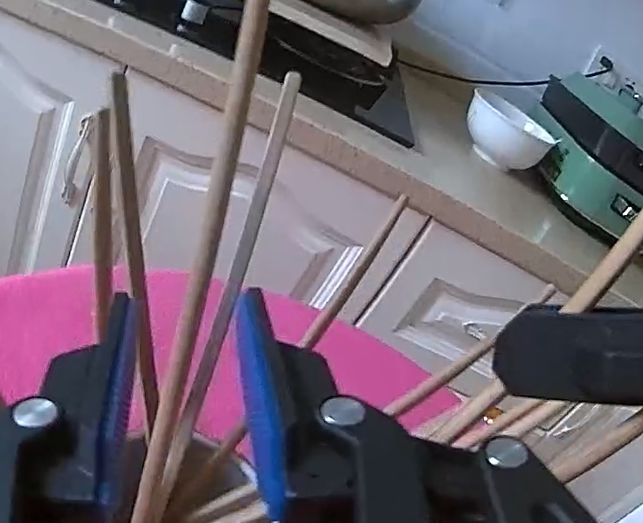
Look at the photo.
### The point at (201, 125) — depth? Tell me briefly.
60.5 cm from the camera.

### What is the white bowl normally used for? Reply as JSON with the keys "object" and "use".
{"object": "white bowl", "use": "holding or serving food"}

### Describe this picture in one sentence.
A black gripper with blue pads is held among several thin wooden sticks in a kitchen, with a pink surface, pale cabinets and a countertop behind them.

### Is the distance from the camera to the point at (7, 458) greater than the distance to the white bowl at (506, 128)?
no

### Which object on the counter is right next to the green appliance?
The white bowl

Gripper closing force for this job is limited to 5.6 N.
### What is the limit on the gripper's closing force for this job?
The closing force is limited to 5.6 N.

